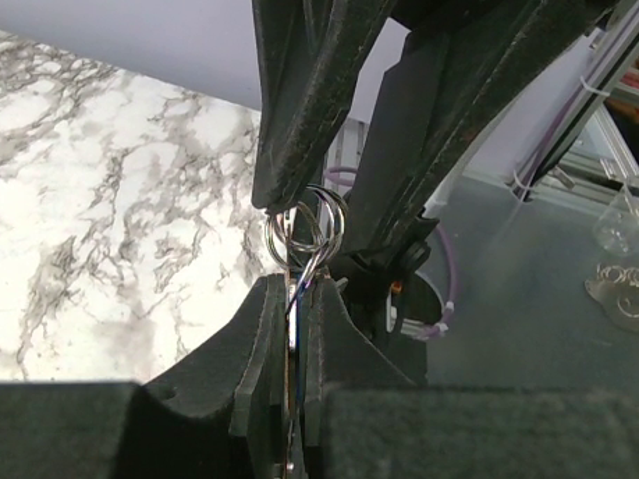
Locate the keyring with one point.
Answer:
(308, 234)

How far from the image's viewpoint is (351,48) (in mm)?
113

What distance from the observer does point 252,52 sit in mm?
724

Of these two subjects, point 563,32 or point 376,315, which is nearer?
point 563,32

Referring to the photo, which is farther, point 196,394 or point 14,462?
point 196,394

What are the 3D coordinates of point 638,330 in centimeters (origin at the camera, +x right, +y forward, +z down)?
(40.0, 68.1, 11.4)

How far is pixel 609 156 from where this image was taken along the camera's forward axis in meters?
0.980

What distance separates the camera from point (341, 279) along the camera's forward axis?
525 mm

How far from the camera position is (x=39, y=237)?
1.673ft

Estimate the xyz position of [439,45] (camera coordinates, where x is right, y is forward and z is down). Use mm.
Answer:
(30, 134, -49)

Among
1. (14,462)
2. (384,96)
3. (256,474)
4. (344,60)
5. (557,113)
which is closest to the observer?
(14,462)

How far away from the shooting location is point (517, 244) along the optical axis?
28.53 inches

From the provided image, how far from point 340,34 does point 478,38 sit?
3.3 cm

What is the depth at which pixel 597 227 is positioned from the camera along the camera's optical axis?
0.793 m

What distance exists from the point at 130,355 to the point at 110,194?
19.1 centimetres

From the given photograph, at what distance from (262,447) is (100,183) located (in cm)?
55.5

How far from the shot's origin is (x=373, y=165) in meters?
0.144

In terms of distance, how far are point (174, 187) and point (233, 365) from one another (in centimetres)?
54.5
